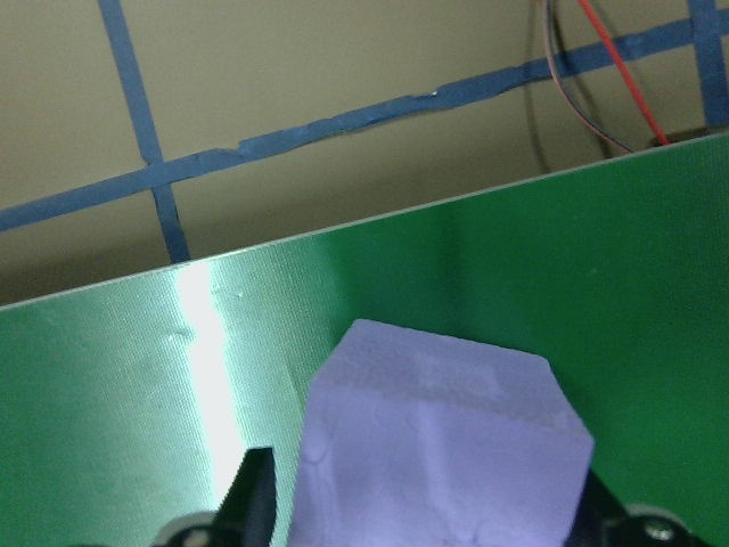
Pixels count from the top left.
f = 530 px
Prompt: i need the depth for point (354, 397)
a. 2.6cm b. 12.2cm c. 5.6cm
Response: b.

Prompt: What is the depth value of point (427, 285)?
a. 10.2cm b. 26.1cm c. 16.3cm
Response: c.

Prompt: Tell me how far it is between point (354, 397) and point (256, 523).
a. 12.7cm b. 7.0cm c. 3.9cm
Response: c.

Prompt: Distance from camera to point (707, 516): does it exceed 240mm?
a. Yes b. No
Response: b.

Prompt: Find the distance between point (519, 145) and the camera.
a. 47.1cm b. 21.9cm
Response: b.

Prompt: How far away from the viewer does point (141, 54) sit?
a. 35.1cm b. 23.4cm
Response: b.

